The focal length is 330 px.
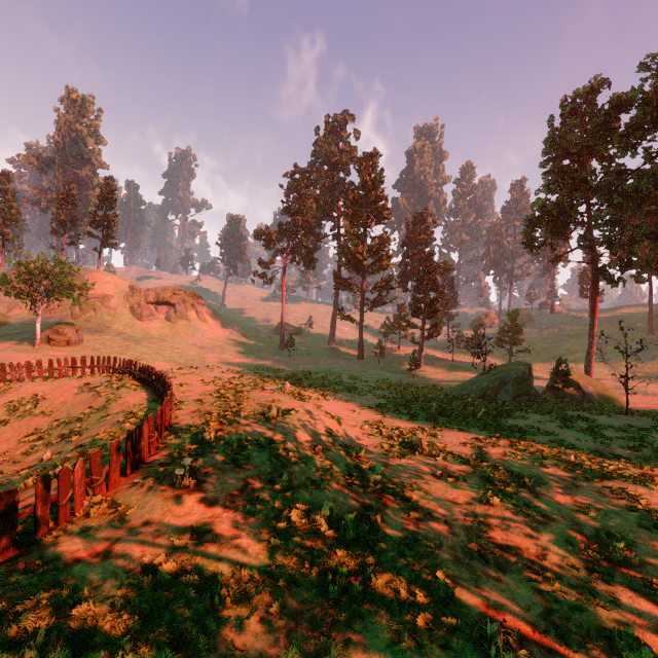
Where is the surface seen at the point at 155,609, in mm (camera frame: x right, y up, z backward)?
(-2695, -4358, -5117)

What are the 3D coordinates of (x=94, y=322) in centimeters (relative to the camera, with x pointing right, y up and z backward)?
(-3363, 96, -4709)

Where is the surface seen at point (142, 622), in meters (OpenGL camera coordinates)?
(-2.74, -4.31, -4.84)

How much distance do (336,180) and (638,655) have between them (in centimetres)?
5981

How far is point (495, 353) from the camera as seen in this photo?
5934cm

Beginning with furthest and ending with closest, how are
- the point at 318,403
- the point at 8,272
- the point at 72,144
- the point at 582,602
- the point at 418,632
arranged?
the point at 72,144 > the point at 8,272 > the point at 318,403 > the point at 582,602 > the point at 418,632

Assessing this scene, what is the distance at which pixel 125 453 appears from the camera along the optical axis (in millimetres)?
9008

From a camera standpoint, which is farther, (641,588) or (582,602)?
(641,588)

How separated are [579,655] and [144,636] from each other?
6429 millimetres

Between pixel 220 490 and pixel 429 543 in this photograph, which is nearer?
pixel 429 543

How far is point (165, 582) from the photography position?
18.3 ft

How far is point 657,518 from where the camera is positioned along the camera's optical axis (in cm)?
870

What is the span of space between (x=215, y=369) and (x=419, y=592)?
3275cm

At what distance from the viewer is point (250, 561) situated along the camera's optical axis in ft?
20.7

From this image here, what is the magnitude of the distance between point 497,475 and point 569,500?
196cm

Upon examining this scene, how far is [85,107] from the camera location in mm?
72688

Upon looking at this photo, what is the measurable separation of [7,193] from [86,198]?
21.5m

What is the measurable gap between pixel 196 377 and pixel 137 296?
40781 millimetres

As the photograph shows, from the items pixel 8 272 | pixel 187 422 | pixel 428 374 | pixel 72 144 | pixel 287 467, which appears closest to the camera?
pixel 287 467

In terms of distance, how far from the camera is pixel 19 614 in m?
4.93

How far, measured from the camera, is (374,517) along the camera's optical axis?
8.12 metres

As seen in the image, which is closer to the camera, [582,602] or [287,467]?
[582,602]

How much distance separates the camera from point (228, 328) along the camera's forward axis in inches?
2363
